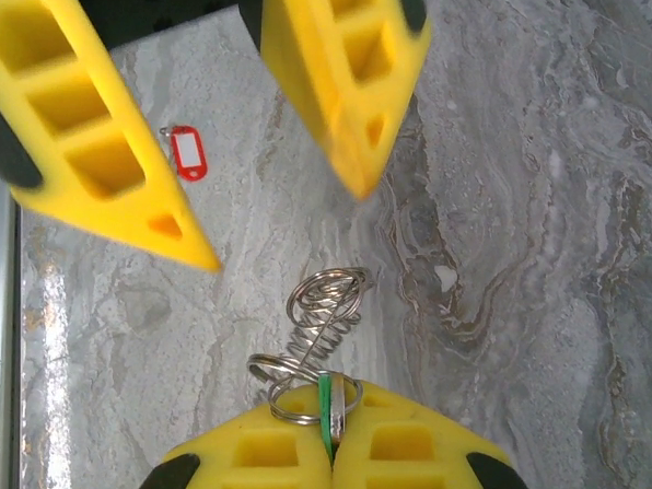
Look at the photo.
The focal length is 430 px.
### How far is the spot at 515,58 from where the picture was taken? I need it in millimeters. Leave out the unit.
461

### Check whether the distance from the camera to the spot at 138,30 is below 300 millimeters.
Yes.

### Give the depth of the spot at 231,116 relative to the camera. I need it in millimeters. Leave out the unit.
354

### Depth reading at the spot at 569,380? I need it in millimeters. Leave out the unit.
319

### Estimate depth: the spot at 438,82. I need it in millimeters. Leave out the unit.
421

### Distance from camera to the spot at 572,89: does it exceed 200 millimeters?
Yes.

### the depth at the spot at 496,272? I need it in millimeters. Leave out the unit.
345

